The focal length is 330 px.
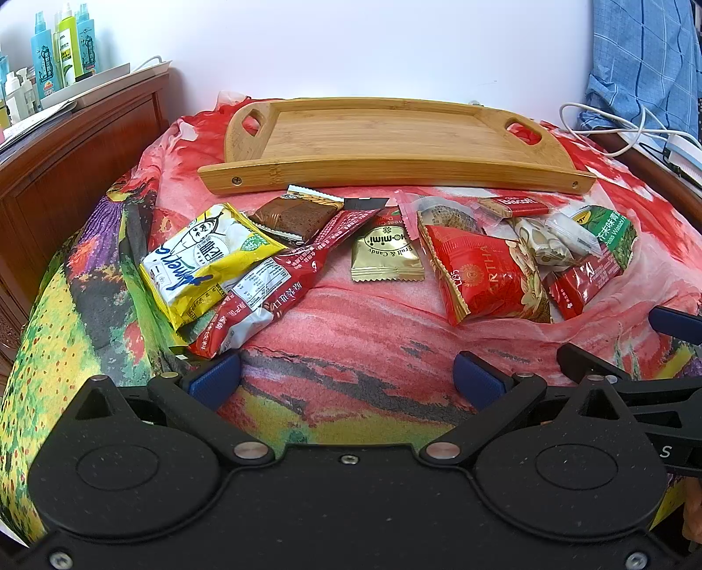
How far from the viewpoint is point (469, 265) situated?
0.472 ft

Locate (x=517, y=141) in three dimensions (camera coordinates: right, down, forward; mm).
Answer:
(209, -167, 344)

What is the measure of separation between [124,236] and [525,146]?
417mm

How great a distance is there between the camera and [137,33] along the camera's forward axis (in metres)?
0.423

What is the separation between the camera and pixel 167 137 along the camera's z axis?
0.420 meters

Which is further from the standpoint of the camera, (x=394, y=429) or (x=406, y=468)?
(x=394, y=429)

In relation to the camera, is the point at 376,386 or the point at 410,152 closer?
the point at 376,386

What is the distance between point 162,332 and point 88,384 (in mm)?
81

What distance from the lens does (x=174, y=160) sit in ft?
1.075

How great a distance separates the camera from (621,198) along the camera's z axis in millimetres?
282

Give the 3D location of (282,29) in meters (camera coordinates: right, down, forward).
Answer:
(-0.128, -0.471, 0.486)

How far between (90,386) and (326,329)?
0.111 metres

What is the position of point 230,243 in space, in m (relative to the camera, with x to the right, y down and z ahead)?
(-0.067, -0.018, 0.176)

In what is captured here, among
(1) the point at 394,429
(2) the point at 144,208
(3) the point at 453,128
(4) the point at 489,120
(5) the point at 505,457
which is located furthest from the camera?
(4) the point at 489,120

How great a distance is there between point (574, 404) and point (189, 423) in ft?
0.322

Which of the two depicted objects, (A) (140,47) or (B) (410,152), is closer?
(B) (410,152)

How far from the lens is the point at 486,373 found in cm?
10.5

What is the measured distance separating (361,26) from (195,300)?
1.977 feet

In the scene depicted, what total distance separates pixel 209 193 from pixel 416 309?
20.0cm

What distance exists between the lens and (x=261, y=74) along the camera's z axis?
1.787 feet

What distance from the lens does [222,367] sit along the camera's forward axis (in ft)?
0.396

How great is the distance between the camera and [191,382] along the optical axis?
0.096 meters

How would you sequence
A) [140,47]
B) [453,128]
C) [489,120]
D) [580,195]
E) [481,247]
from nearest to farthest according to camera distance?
1. [481,247]
2. [580,195]
3. [453,128]
4. [489,120]
5. [140,47]
